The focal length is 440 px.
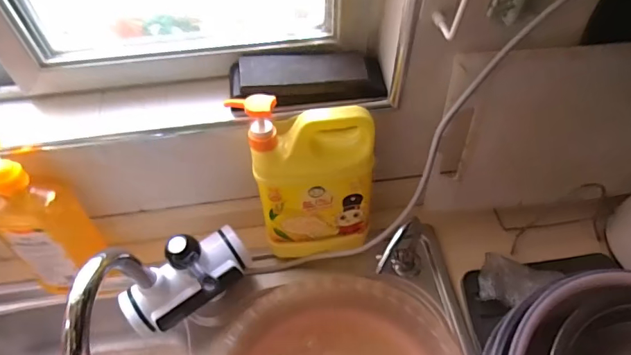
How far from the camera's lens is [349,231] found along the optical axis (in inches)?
24.05

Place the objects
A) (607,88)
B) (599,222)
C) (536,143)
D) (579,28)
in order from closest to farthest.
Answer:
1. (579,28)
2. (607,88)
3. (536,143)
4. (599,222)

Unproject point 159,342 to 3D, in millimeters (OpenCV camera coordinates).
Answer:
(-271, 288, 761)

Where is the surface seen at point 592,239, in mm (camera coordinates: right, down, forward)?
(426, 95, 673)

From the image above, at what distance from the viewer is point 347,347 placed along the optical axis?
0.614 meters

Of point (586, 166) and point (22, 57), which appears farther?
point (586, 166)

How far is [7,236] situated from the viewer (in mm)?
515

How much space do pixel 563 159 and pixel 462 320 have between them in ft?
0.871

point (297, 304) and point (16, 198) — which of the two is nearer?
point (16, 198)

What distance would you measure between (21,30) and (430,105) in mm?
467

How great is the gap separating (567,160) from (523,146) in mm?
78

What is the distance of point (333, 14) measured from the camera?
51.2 centimetres

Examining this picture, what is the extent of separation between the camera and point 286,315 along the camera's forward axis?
1.992 ft

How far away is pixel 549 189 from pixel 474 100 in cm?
23.5

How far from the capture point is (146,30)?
0.679m

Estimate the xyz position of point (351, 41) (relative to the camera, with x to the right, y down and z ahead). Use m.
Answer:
(0.045, -0.166, 0.536)

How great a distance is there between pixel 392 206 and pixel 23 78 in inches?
20.34

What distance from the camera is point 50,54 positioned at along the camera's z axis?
20.27 inches

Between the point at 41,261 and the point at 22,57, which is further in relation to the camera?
the point at 41,261

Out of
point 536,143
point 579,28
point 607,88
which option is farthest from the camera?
point 536,143

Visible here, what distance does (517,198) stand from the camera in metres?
0.658

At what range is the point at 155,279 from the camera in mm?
515

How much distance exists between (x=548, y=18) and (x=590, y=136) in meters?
0.202
